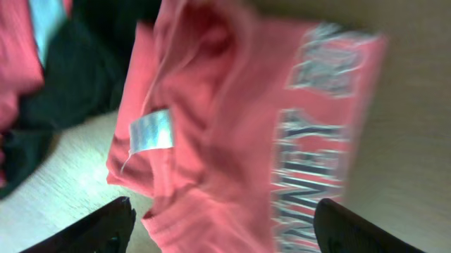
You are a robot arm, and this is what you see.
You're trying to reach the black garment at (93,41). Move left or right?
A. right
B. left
B
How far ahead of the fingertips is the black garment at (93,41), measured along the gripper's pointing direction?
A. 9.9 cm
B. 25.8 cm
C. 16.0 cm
C
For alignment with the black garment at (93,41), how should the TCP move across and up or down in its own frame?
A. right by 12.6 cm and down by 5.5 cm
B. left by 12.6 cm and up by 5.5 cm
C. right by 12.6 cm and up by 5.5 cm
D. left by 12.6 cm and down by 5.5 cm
B
